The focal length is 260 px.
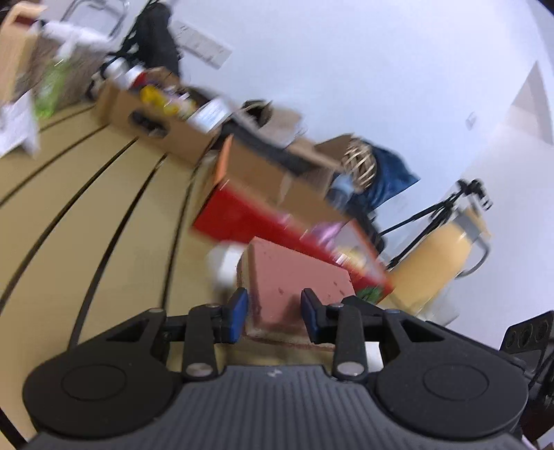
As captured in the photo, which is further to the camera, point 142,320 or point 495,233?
point 495,233

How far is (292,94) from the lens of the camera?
0.909m

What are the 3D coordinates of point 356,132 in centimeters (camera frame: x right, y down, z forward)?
(35.3, -43.2, 103.8)

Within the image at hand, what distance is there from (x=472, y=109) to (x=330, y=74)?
0.922m

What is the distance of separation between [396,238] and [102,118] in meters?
1.522

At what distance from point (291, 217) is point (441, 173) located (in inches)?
47.08

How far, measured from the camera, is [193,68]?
2.573ft

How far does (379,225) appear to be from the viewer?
4.456 feet

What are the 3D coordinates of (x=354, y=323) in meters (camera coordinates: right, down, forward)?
(0.028, 0.033, 0.086)

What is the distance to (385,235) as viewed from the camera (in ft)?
4.511

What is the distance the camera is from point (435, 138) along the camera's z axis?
1.108 metres

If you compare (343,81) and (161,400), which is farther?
(343,81)

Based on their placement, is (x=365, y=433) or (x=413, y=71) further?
(x=413, y=71)

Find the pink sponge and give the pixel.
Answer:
(294, 280)

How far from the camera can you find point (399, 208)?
1.318 m

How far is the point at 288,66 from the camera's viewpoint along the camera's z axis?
84.2 cm

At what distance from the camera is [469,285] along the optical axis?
1.491 metres

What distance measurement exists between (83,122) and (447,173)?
1.624 m
